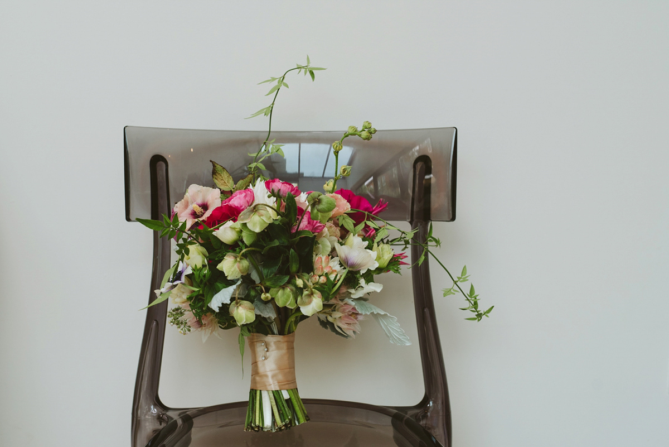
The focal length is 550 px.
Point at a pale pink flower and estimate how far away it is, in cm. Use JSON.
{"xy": [197, 204], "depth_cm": 69.1}
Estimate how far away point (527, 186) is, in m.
1.059
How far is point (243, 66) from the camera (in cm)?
103.5
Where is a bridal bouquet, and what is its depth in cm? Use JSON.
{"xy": [281, 267], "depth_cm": 65.2}
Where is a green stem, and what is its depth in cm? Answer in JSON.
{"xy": [270, 117], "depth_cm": 77.1}
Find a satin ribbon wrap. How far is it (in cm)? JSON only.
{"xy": [272, 361], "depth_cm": 68.5}
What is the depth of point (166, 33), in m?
1.027
